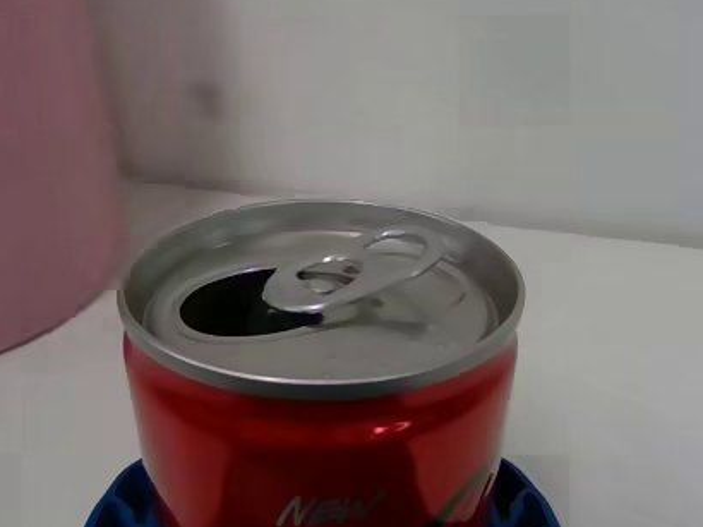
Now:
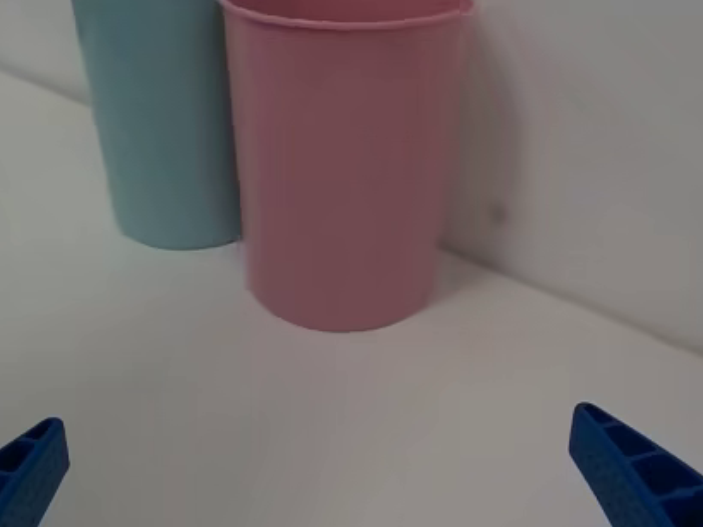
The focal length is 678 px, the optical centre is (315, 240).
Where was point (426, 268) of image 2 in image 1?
[96, 212]
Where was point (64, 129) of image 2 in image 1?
out of view
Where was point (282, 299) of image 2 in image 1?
out of view
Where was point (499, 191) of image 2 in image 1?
[195, 61]
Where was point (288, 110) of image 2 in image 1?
out of view
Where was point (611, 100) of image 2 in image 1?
out of view
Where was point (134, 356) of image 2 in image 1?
out of view
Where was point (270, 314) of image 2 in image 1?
out of view
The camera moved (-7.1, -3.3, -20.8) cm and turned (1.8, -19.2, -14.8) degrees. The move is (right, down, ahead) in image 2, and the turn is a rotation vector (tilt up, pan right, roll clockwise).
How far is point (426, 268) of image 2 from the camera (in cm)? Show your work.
In image 1: (96, 212)
Lens distortion: small
Corrected for the turn = (96, 212) rotated by (-1.8, 19.2, 14.8) degrees = (339, 210)
Disparity in x = 339 - 426 = -87 px
Pixels from centre = 339 - 315 = 24 px
Depth = (focal length * move right - pixels from centre * move ahead) / disparity = (678 * (-7.1) - 24 * (-20.8)) / (-87) = (-4813.8 - (-499.2)) / (-87) = -4314.6 / (-87) = 49.6 cm
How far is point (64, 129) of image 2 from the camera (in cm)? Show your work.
In image 1: out of view, so can't triangulate
Estimated depth ~ 79.3 cm
